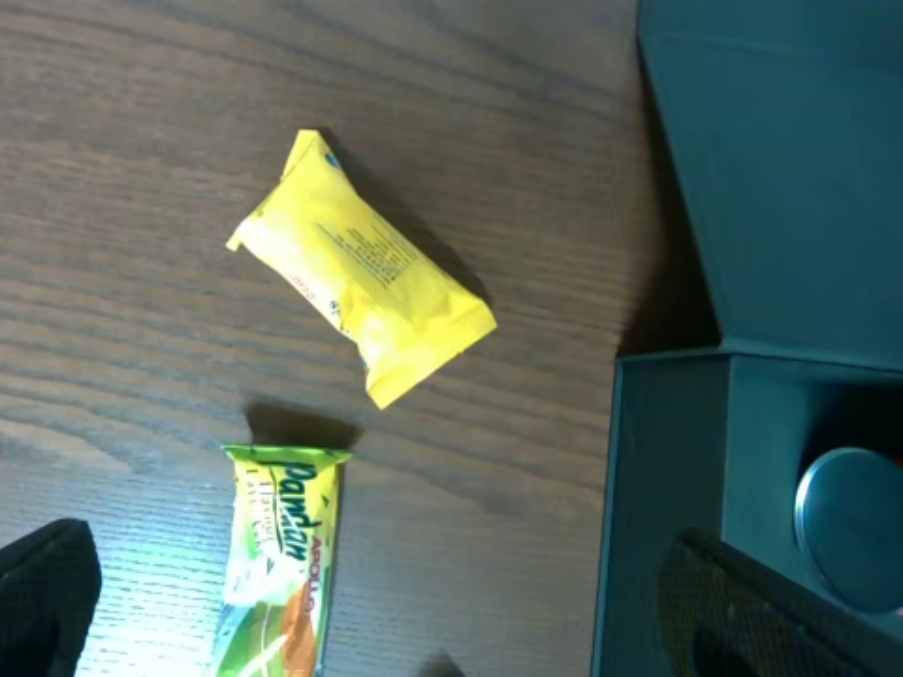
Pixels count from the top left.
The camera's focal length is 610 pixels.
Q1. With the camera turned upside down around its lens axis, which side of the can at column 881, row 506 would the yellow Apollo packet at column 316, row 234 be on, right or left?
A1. right

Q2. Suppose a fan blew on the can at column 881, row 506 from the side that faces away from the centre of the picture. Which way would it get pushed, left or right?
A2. left

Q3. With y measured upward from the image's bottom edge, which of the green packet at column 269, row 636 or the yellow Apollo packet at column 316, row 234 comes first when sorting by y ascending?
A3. the green packet

